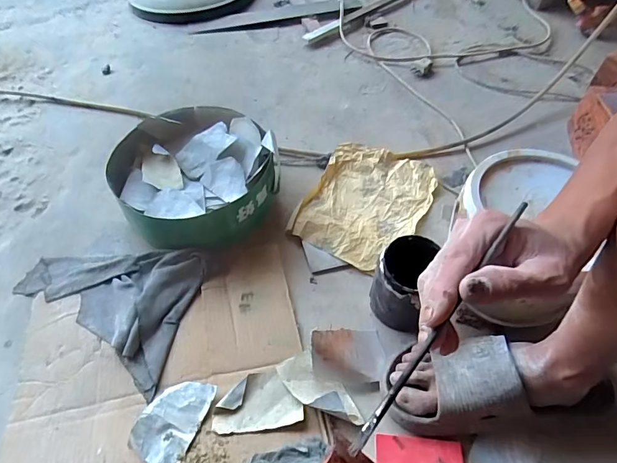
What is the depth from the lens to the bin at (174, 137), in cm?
70.7
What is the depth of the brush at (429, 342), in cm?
25.8
